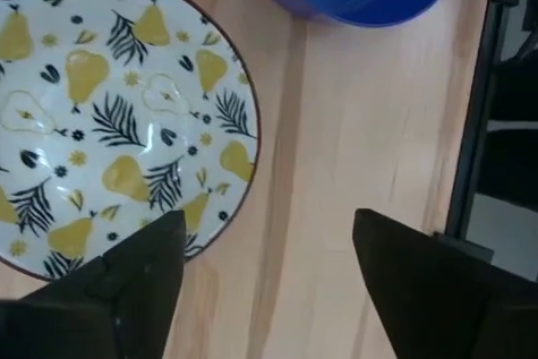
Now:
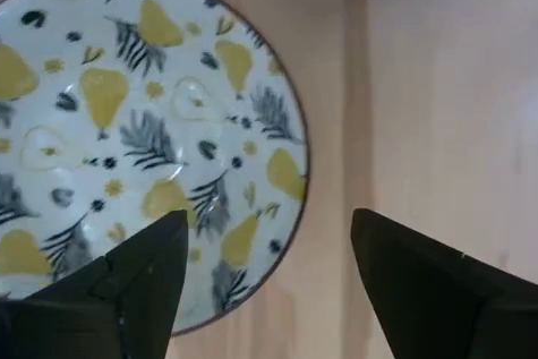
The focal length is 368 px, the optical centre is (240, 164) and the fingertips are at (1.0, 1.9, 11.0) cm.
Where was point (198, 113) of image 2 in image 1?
[165, 105]
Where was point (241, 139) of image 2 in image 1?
[200, 132]
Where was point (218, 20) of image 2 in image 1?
[206, 34]
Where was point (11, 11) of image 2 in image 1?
out of view
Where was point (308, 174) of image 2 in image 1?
[256, 163]
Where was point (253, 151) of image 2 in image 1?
[208, 142]
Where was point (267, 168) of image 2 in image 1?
[221, 155]
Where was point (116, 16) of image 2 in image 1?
[121, 11]
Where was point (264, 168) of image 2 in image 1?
[218, 155]
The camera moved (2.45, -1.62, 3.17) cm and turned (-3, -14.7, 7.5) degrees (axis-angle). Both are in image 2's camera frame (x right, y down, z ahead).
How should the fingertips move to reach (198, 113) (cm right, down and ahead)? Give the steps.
Same point in image 1: (165, 105)
Lens distortion: small
Without the rotation = (165, 105) rotated by (3, 14.7, -7.5) degrees = (252, 91)
Disparity in x = 252 - 198 = 54 px
Pixels from centre = 252 - 240 = 12 px
Depth = (focal length * move right - pixels from centre * move ahead) / disparity = (368 * 2.45 - 12 * 3.17) / 54 = (901.6 - 38.04) / 54 = 863.56 / 54 = 16.0 cm
Right of the camera = (x - centre x) * depth / focal length = (198 - 240) * 16.0 / 368 = -1.8 cm
Down from the camera = (y - centre y) * depth / focal length = (113 - 164) * 16.0 / 368 = -2.2 cm
Offset = (right, down, depth) - fingertips = (-1.8, -2.2, 16.0) - (1.0, 1.9, 11.0) = (-2.8, -4.1, 5.0) cm
If I closed now, would that point be between the fingertips? no
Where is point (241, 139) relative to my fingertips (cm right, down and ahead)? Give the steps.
Same point in image 1: (200, 132)
Lens distortion: small
Without the rotation = (200, 132) rotated by (3, 14.7, -7.5) degrees = (290, 112)
Disparity in x = 290 - 241 = 49 px
Pixels from centre = 290 - 240 = 50 px
Depth = (focal length * move right - pixels from centre * move ahead) / disparity = (368 * 2.45 - 50 * 3.17) / 49 = (901.6 - 158.5) / 49 = 743.1 / 49 = 15.2 cm
Right of the camera = (x - centre x) * depth / focal length = (241 - 240) * 15.2 / 368 = 0.0 cm
Down from the camera = (y - centre y) * depth / focal length = (139 - 164) * 15.2 / 368 = -1.0 cm
Offset = (right, down, depth) - fingertips = (0.0, -1.0, 15.2) - (1.0, 1.9, 11.0) = (-1.0, -2.9, 4.2) cm
If I closed now, would that point be between the fingertips? no
